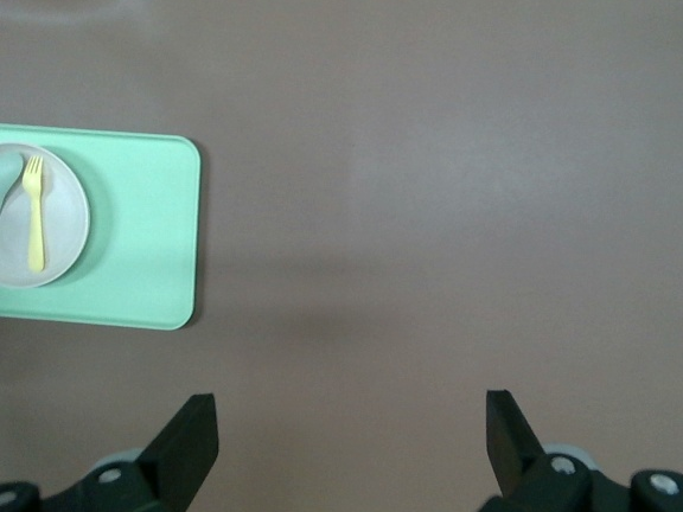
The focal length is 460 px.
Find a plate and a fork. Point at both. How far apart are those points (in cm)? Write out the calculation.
Plate: at (64, 199), depth ≈ 63.1 cm
Fork: at (32, 173), depth ≈ 61.6 cm
Gap in the image plane ≈ 4.8 cm
Depth gap = 63.1 - 61.6 = 1.5 cm
Straight-line distance = √(gap in the image plane² + depth gap²) = √(4.8² + 1.5²) = 5.0 cm
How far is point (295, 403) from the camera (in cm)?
64.3
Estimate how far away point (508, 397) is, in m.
0.139
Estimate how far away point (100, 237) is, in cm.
63.5
